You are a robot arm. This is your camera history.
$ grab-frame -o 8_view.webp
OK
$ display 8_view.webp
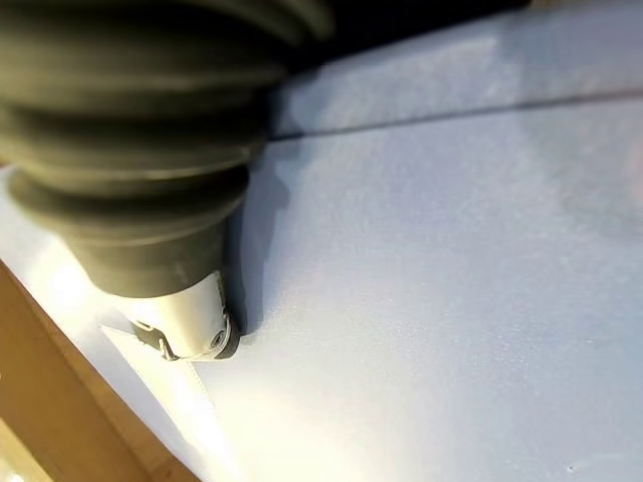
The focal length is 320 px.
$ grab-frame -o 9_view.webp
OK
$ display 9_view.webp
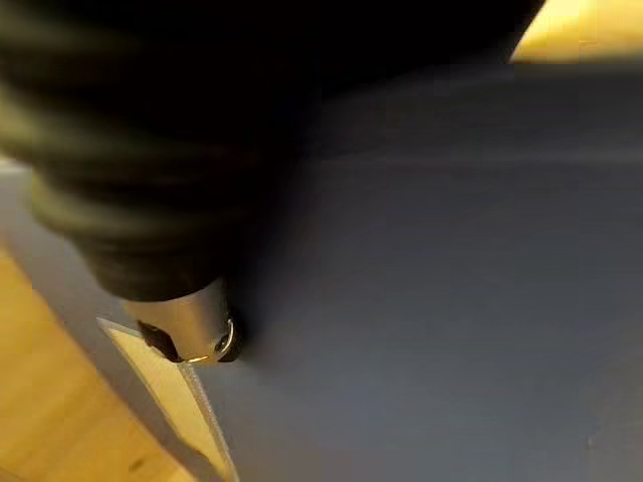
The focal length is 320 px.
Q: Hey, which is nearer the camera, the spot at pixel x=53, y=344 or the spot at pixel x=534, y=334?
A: The spot at pixel x=534, y=334
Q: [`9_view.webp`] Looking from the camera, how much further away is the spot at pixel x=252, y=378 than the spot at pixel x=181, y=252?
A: 6.8 cm
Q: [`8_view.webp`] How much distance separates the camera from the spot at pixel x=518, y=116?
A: 5.0 cm
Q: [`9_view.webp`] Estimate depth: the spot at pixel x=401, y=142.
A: 6.9 cm
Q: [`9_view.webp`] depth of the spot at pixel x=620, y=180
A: 4.6 cm
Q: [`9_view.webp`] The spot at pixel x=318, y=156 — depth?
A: 7.1 cm
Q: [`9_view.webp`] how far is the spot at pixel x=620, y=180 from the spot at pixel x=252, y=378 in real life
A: 12.4 cm
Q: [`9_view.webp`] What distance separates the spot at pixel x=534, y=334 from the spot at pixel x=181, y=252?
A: 7.6 cm
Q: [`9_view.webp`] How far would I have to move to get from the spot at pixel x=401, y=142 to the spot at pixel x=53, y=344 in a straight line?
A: 22.4 cm
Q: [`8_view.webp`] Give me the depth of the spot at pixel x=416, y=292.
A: 7.5 cm
